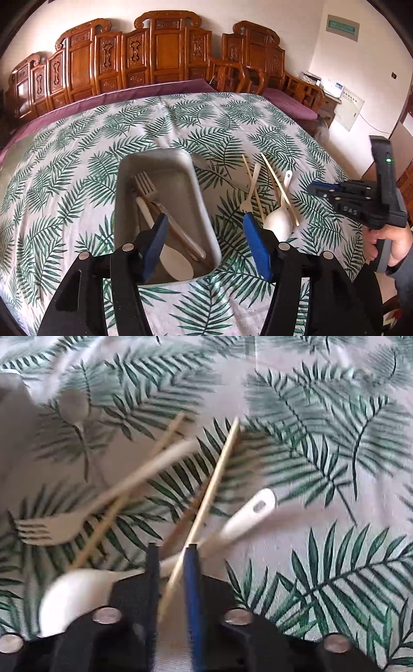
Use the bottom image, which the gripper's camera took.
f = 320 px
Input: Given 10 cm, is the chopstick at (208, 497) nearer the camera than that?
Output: no
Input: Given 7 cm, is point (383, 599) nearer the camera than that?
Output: no
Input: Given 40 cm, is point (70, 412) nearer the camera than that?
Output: yes
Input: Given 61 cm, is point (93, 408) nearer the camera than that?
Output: yes
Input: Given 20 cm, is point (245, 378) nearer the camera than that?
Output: no
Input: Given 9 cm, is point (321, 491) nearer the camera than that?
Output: no
